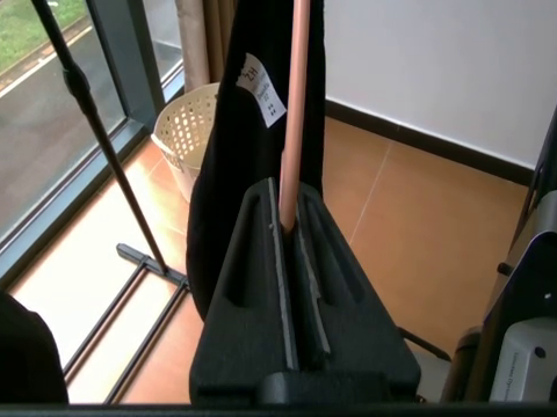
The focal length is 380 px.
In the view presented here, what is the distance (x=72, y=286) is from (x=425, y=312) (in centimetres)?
116.2

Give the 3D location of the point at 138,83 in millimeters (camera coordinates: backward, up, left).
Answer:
(-1366, 467, 524)

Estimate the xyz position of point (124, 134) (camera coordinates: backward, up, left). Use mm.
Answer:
(-1508, 305, 637)

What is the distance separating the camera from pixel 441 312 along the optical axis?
1237 mm

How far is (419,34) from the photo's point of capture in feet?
4.275

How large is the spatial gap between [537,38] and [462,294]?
0.817 meters

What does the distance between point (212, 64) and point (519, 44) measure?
100.8 cm

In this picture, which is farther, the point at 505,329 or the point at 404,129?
the point at 404,129

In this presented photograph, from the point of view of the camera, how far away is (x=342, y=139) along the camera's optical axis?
1639 millimetres

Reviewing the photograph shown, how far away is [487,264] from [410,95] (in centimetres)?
68.5

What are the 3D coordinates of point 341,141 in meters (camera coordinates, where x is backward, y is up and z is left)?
(-1.631, 0.286, -0.267)

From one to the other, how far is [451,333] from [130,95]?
1.416 m

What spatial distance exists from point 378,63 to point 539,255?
1264 mm

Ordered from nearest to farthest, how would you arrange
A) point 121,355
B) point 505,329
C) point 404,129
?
point 505,329 < point 121,355 < point 404,129

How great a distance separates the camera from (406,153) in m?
1.609

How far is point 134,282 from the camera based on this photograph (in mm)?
1220

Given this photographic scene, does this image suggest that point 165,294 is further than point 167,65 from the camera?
No

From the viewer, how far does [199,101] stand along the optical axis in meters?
1.327

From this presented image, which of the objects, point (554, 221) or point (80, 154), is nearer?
point (554, 221)

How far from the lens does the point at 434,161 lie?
5.223ft

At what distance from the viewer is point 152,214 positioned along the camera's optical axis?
1.378 metres

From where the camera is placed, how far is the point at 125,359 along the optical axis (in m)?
1.090

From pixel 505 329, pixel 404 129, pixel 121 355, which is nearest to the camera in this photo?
pixel 505 329
